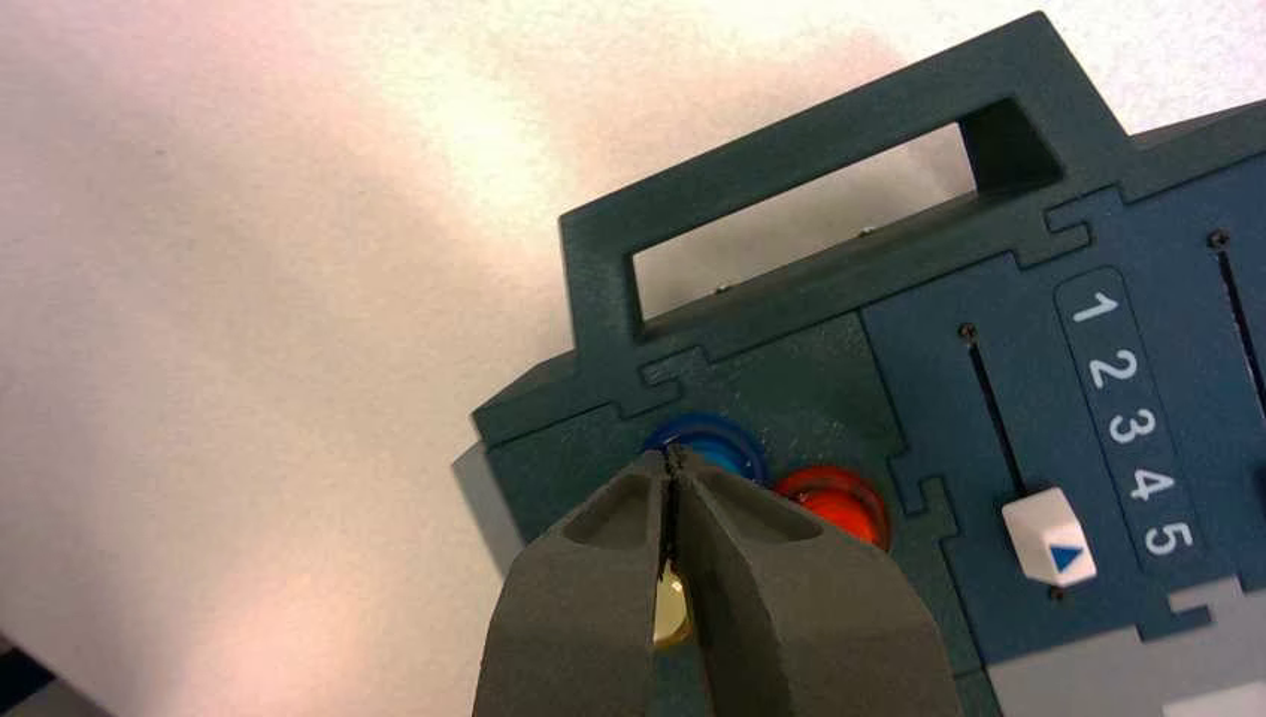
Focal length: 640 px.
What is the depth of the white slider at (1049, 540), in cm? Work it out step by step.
Actual size ≈ 1.6 cm
Endpoints: (1015, 553), (1082, 529)
Size in the image = sqrt((1082 - 1015)^2 + (553 - 529)^2) = 71 px
Distance from the camera = focal length * actual size / size in the image = 640 * 1.6 / 71 = 14.4 cm
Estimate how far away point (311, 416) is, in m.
0.263
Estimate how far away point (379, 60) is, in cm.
23.8
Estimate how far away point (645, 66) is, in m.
0.230
